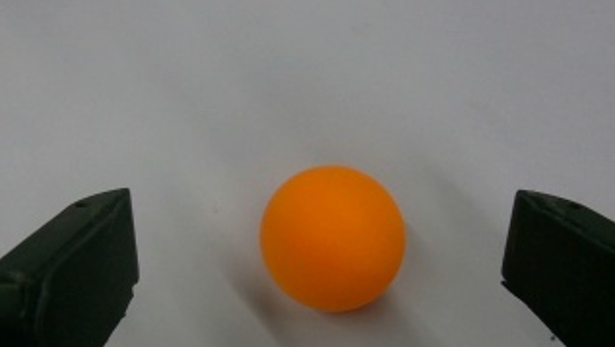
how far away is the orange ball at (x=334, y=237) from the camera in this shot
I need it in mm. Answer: Maybe 102mm.
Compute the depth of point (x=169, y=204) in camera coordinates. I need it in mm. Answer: 136mm or so.
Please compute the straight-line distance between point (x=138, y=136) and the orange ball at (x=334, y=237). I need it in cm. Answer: The distance is about 8.4cm.
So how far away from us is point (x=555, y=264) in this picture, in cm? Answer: 8.1cm or so.
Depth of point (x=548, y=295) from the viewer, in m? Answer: Roughly 0.084m.
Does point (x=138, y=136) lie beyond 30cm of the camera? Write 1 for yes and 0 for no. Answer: 0
